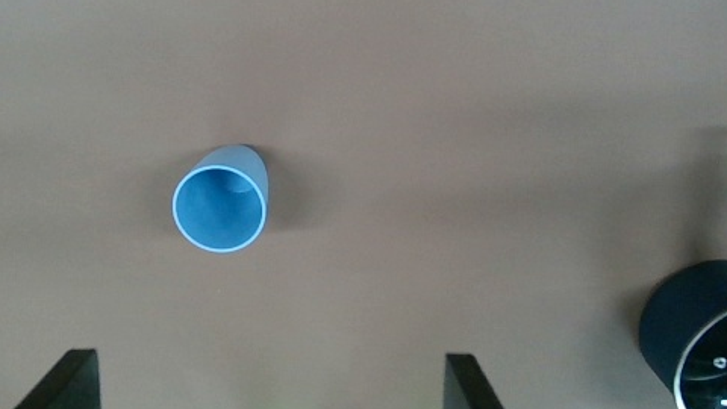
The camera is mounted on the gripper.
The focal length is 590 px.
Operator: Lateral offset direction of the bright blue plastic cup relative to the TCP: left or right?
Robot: Left.
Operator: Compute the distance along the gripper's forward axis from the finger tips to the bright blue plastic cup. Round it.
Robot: 41 cm.
